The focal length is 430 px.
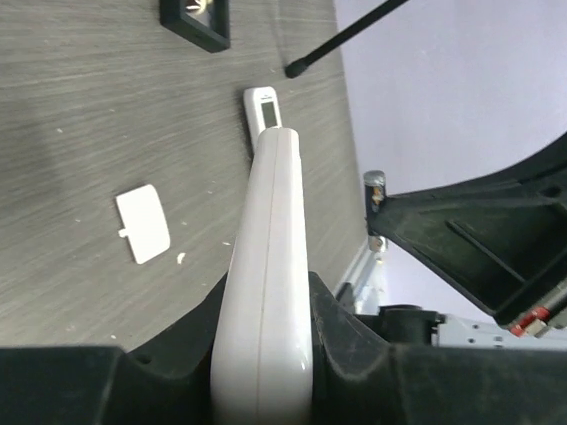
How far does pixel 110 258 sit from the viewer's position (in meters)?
0.276

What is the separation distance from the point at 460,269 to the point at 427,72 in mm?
576

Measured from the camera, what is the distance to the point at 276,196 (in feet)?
0.382

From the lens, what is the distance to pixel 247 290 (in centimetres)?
8.3

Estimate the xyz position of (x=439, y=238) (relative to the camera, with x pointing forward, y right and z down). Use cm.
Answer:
(21.4, 7.7, 1.3)

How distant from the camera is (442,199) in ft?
0.685

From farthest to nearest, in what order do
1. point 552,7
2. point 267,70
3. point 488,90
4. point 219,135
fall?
point 488,90 → point 552,7 → point 267,70 → point 219,135

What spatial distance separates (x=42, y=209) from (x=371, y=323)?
17.60 inches

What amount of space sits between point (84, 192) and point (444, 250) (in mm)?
209

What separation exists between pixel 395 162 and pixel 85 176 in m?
0.621

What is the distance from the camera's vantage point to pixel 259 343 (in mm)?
72

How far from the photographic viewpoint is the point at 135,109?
0.993 feet

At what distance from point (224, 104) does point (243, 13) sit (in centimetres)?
11.2

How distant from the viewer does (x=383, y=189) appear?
0.708 feet

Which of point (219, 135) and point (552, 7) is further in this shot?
point (552, 7)

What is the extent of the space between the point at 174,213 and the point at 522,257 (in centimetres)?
23.7

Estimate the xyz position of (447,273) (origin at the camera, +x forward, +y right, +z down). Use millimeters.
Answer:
(218, 83, 31)

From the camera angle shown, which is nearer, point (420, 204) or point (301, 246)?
point (301, 246)

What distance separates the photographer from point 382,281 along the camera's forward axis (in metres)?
0.898

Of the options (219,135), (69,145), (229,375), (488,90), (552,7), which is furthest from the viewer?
(488,90)

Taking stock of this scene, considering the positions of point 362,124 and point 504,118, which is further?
point 362,124

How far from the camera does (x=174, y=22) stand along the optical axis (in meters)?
0.330

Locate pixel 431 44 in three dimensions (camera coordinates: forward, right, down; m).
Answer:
(0.697, 0.237, -0.268)
